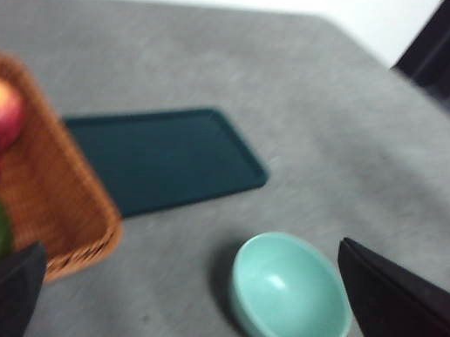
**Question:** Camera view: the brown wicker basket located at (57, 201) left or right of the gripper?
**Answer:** left

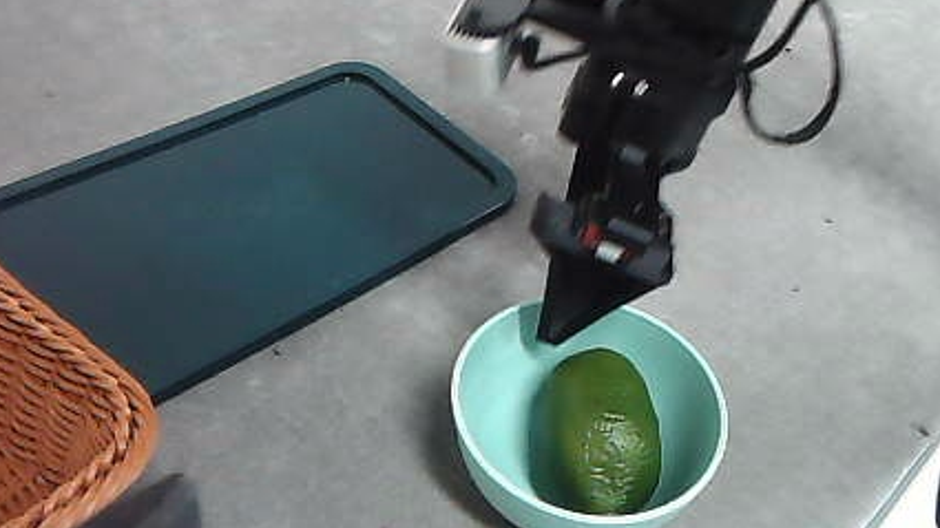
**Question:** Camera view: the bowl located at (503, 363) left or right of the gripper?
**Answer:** left

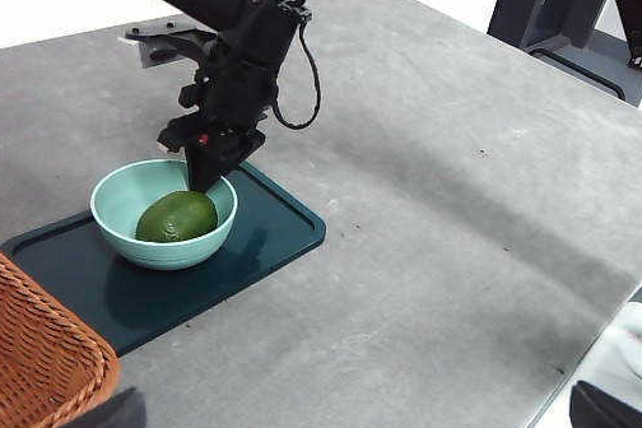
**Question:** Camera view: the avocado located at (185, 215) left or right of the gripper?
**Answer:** left

